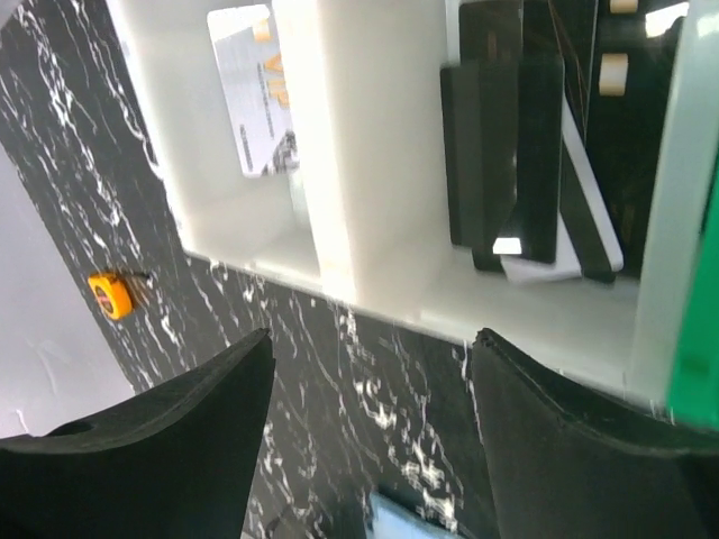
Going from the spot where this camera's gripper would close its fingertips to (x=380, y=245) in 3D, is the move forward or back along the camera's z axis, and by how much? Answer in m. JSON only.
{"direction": "forward", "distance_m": 0.056}

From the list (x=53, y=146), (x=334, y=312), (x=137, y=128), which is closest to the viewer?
(x=334, y=312)

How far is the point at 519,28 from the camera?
183mm

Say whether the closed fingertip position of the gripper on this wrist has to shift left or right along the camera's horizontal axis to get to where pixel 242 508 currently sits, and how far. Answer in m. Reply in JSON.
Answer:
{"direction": "left", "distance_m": 0.031}

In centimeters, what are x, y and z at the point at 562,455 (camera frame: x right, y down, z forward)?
(3.2, 2.9, 7.5)

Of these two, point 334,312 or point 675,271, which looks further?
point 334,312

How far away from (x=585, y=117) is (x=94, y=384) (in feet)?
2.67

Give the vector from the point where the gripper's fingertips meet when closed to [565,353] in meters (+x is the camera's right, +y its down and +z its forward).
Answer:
(0.079, 0.013, 0.041)

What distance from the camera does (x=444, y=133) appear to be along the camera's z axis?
0.22m

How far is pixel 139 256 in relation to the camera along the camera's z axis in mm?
534

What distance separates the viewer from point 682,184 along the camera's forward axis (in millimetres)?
107

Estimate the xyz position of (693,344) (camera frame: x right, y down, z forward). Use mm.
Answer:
(86, 19, 120)

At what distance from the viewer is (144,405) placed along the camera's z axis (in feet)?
0.28

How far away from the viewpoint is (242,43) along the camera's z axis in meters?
0.26

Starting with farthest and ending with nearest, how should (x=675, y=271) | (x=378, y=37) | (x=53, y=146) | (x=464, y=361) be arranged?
(x=53, y=146) → (x=464, y=361) → (x=378, y=37) → (x=675, y=271)

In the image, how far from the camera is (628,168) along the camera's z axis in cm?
17.8

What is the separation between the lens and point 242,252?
29.5 cm

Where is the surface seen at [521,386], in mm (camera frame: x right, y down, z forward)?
(32, 23, 95)

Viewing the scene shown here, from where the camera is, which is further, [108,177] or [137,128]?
[108,177]

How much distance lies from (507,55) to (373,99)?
5.7cm

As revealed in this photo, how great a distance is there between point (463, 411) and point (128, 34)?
0.27 meters

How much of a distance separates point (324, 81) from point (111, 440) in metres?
0.14

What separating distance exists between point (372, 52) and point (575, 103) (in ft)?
0.26

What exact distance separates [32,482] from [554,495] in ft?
0.24

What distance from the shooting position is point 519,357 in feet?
0.37

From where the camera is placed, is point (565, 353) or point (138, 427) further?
point (565, 353)

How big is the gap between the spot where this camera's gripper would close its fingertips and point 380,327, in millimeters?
177
